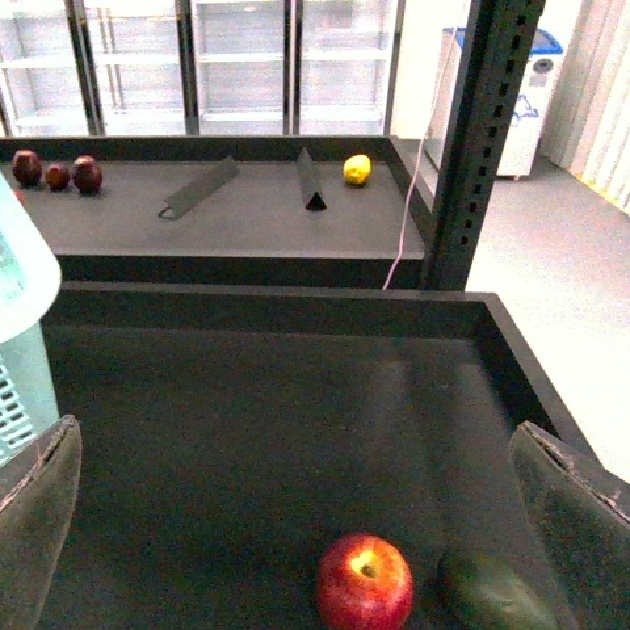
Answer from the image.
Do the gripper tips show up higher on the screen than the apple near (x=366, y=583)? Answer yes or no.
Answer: Yes
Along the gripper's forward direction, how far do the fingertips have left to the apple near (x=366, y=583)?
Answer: Approx. 18.3 cm
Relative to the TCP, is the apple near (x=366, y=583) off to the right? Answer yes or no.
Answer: Yes
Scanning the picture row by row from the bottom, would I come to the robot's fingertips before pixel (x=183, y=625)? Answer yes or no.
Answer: No
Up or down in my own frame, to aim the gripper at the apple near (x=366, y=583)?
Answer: Down
